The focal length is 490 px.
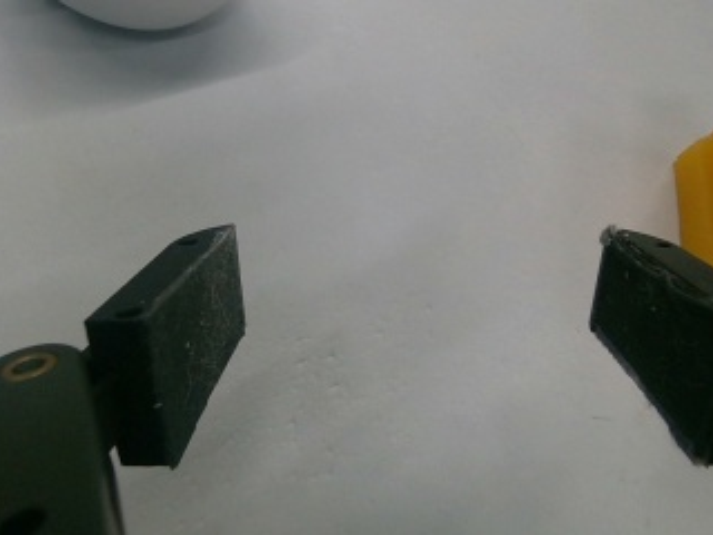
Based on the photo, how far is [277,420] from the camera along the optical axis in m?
0.144

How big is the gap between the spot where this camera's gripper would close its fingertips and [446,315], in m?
0.065

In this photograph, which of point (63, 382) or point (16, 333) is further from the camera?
point (16, 333)

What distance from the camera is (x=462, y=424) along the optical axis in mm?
150

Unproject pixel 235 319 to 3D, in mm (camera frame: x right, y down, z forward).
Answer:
(-26, 11, 106)

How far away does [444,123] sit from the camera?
20.4 centimetres

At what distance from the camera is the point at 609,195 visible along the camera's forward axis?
202 millimetres

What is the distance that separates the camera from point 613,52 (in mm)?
243

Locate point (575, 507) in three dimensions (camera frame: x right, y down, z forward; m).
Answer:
(0.068, 0.074, 0.144)

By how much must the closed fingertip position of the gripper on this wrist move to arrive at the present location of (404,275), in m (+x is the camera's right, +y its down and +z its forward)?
(0.005, 0.007, 0.062)

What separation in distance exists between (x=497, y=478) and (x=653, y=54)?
23.7cm

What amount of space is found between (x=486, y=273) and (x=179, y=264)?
117 mm

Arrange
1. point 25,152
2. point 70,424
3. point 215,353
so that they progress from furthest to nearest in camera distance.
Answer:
point 25,152 > point 215,353 > point 70,424

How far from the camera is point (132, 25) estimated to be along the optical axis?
0.178 m

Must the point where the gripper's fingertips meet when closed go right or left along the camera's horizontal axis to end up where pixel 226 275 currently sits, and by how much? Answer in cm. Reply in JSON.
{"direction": "left", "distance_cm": 3.8}

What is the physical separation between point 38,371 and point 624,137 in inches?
9.38

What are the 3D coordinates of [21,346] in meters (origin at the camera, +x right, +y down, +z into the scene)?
(-0.095, 0.023, 0.144)

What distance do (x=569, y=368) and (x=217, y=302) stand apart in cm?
12.4

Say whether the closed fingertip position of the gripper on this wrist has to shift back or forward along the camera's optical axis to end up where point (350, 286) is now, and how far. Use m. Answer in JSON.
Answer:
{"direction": "forward", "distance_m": 0.058}

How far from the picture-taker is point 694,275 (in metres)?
0.079

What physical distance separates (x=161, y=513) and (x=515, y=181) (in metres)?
0.168

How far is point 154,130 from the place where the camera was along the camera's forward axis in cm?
18.1

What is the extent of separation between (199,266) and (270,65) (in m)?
0.141

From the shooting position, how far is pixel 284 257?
0.166 metres

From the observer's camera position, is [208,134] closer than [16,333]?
No

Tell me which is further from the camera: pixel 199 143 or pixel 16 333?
pixel 199 143

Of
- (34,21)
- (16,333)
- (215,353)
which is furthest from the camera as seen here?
(34,21)
